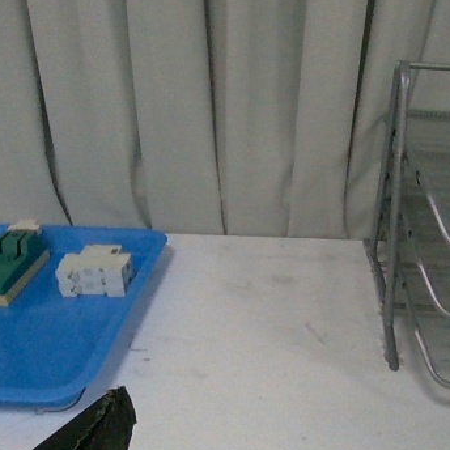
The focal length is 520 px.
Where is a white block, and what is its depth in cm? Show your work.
Position in the image: (94, 272)
Endpoints: (56, 269), (134, 271)
Apparent size = sqrt((134 - 56)^2 + (271 - 269)^2) = 78 px
Physical size: about 8.5 cm
Distance = focal length * physical size / apparent size = 520 * 8.5 / 78 = 56.7 cm
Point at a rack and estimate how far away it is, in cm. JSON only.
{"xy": [394, 225], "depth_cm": 50.7}
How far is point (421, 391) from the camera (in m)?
0.480
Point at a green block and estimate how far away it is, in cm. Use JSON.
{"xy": [5, 264], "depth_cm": 60.6}
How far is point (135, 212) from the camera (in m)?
0.714
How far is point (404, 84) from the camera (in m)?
0.471
